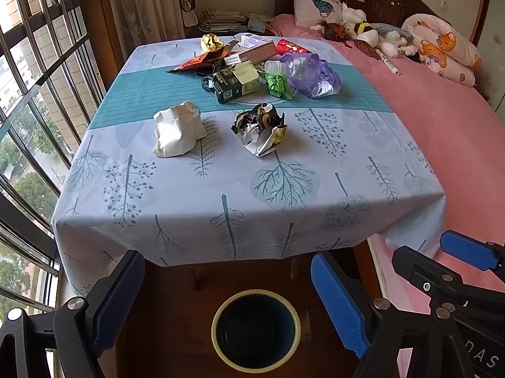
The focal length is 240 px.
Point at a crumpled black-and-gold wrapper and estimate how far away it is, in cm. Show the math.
Location: (259, 128)
Edges: (240, 112), (279, 143)
Size in pixels = sqrt((279 - 240)^2 + (143 - 112)^2) = 50 px
Actual size: about 7.3 cm
Depth = focal length * actual size / size in pixels = 240 * 7.3 / 50 = 35.0 cm
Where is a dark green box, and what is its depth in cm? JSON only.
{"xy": [236, 82], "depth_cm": 41.6}
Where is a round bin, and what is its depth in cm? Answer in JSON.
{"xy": [255, 330], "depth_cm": 75.9}
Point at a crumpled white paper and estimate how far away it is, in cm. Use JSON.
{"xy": [177, 129], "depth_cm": 32.9}
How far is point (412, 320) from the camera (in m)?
0.06
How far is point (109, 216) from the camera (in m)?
0.30
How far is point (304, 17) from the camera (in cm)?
112.5
